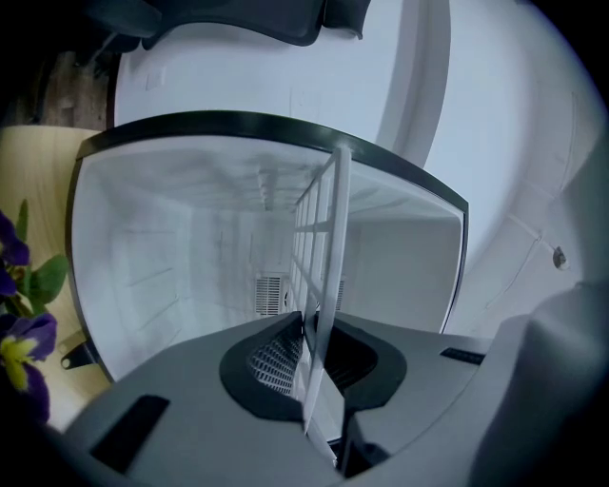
direct distance point column 244, row 194–point column 291, row 188 (meters) ... 0.06
point column 424, row 163 camera depth (meters) ... 0.42
depth reading for point column 275, row 152 (meters) ... 0.08
point column 337, row 272 distance from lens (meters) ... 0.07
point column 318, row 362 range from camera (meters) ... 0.08
estimated depth of point column 244, row 194 (meters) ... 0.15
Euclidean distance point column 318, row 362 to point column 424, row 163 (meters) ... 0.69
sensor-to-point column 291, row 188 distance (meters) ... 0.14
